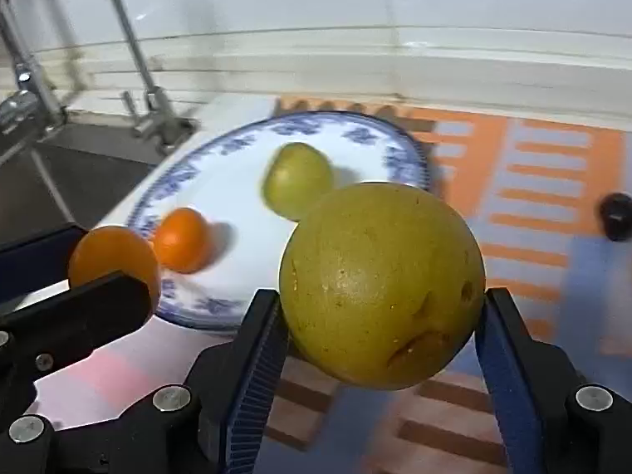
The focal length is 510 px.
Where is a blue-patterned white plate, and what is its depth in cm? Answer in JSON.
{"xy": [218, 178], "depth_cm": 38.5}
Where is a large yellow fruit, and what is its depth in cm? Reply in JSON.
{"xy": [380, 267], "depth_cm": 10.3}
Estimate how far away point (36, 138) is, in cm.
59.6
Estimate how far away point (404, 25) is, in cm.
41.9
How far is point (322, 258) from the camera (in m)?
0.11
